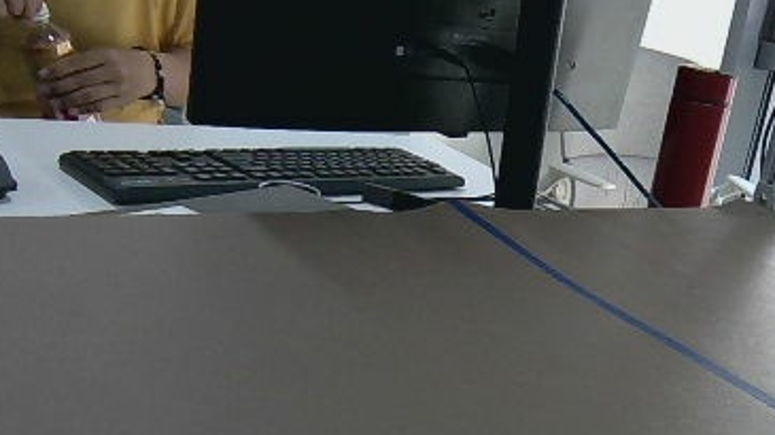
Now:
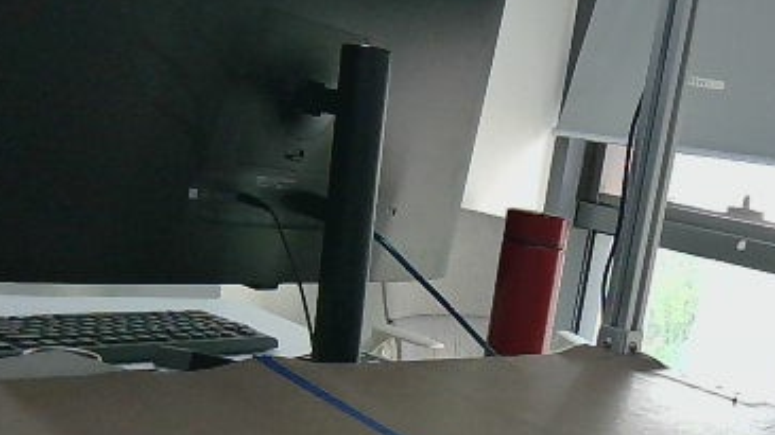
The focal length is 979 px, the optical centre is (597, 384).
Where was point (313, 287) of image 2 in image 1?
[498, 136]
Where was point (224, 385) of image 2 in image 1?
[423, 226]
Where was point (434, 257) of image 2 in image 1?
[607, 108]
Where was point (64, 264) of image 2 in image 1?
[295, 112]
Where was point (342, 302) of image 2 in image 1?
[523, 155]
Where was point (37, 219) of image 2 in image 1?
[275, 74]
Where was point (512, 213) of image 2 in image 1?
[683, 70]
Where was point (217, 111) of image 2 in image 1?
out of view
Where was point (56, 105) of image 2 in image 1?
out of view
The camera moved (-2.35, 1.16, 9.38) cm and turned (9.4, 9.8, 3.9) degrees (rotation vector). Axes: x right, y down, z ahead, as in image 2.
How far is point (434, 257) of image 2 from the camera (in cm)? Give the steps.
Match in image 1: (607, 108)
Lens distortion: small
Without the rotation = (607, 108) rotated by (-9.4, -9.8, -3.9) degrees = (427, 278)
Disparity in y = 278 − 257 = 21 px
Pixels from centre = 278 − 384 = -106 px
Depth = (focal length × move down − pixels from centre × move ahead) / disparity = (979 × 1.16 − (-106) × 9.38) / 21 = (1135.64 − (-994.28)) / 21 = 2129.92 / 21 = 101.4 cm
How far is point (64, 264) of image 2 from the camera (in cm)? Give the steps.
Match in image 1: (295, 112)
Lens distortion: small
Without the rotation = (295, 112) rotated by (-9.4, -9.8, -3.9) degrees = (99, 294)
Disparity in x = 99 − 64 = 35 px
Pixels from centre = 99 − 597 = -498 px
Depth = (focal length × move right − pixels from centre × move ahead) / disparity = (979 × (-2.35) − (-498) × 9.38) / 35 = (-2300.65 − (-4671.24)) / 35 = 2370.59 / 35 = 67.7 cm
